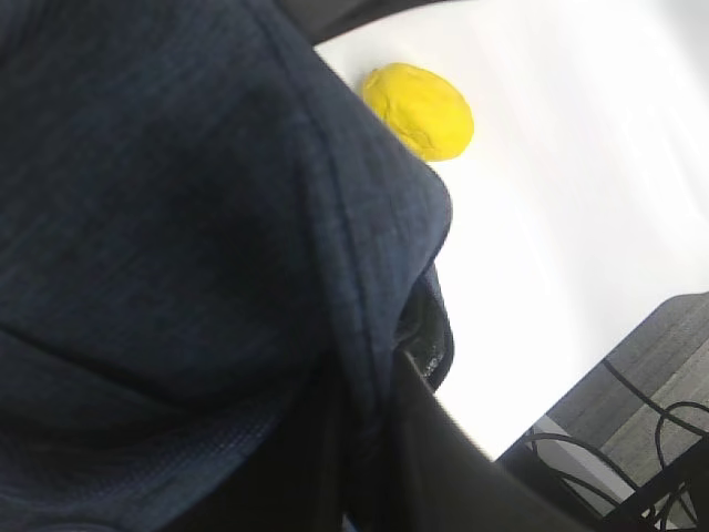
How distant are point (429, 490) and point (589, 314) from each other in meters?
0.355

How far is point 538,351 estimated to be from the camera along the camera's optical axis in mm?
373

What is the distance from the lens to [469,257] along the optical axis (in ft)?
1.153

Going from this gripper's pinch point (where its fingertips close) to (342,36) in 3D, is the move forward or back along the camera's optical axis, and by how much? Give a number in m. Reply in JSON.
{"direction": "forward", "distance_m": 0.194}

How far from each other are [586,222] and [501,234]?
0.232 feet

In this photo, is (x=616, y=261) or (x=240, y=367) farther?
(x=616, y=261)

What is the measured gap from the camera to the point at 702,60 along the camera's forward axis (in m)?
0.418

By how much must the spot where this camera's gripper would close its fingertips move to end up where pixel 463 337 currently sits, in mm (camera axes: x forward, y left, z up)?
(231, -68, -26)

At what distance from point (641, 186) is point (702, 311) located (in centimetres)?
126.5

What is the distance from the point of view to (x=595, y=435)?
132.5 centimetres

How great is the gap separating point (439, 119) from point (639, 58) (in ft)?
0.659

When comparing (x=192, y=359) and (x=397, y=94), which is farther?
(x=397, y=94)

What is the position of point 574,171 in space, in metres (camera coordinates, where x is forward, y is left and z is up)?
(0.379, -0.152, 0.053)

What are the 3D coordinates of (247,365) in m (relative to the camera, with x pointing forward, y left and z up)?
(0.138, 0.027, -0.030)

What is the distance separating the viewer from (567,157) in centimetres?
37.6

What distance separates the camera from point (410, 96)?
0.289m

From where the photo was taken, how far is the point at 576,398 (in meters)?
1.305

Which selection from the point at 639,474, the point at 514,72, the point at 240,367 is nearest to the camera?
the point at 240,367

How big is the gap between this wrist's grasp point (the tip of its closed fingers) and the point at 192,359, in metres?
0.047

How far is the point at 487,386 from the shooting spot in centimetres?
35.9

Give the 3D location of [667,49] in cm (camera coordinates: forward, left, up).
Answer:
(40.6, -23.1, 14.7)

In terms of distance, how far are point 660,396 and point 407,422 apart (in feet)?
5.077

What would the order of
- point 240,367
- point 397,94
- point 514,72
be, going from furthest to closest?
point 514,72 > point 397,94 > point 240,367

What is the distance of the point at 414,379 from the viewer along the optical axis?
0.105 metres

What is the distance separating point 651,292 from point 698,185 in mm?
92

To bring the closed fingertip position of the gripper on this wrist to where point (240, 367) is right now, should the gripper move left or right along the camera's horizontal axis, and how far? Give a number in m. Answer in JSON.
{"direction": "left", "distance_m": 0.031}
